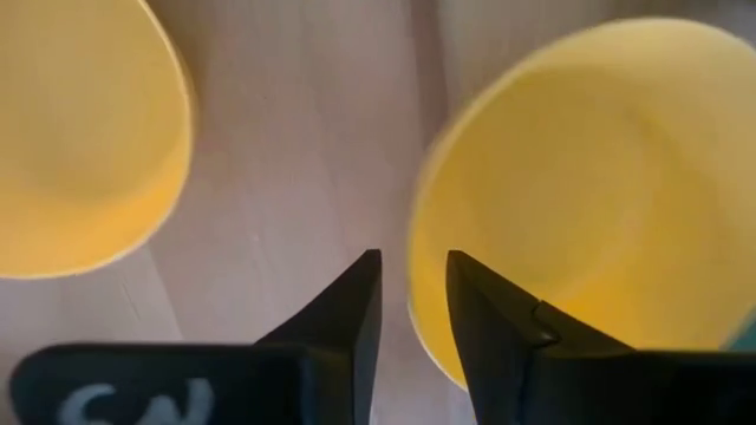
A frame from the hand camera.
Query: How far do the fingertips need to slide left or right to match up with the yellow bowl @ (588,175)?
A) left by 9 cm
B) right by 9 cm
Result: B)
Query: Along the approach direction, how far is the yellow bowl @ (588,175) past the fingertips?
A) 7 cm
B) 14 cm
C) 4 cm
Result: A)
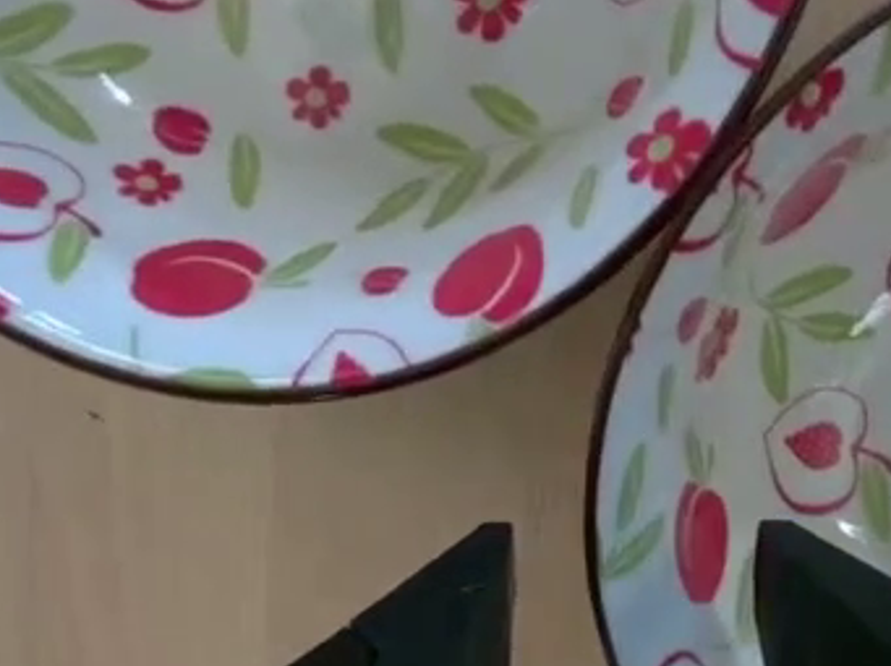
Query: How far do the fingertips need to slide left or right to match up with the floral bowl @ (265,163)?
A) right by 5 cm
B) left by 5 cm
Result: B)
Query: Along the approach direction, how far is the floral bowl @ (265,163) past the fingertips?
A) 3 cm
B) 7 cm
C) 2 cm
Result: A)
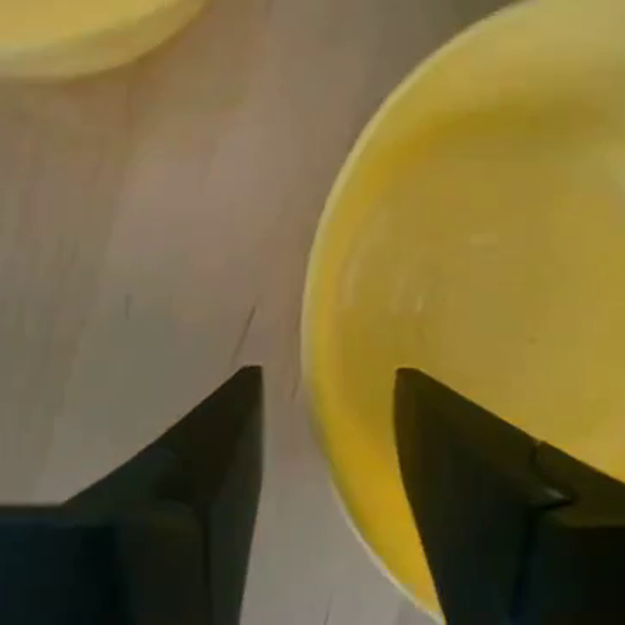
Query: How far do the fingertips need to slide left or right to match up with the yellow bowl @ (572,254)?
A) left by 6 cm
B) right by 6 cm
Result: B)
Query: Along the approach direction, how far is the yellow bowl @ (572,254) past the fingertips?
A) 5 cm
B) 4 cm
C) 8 cm
Result: B)
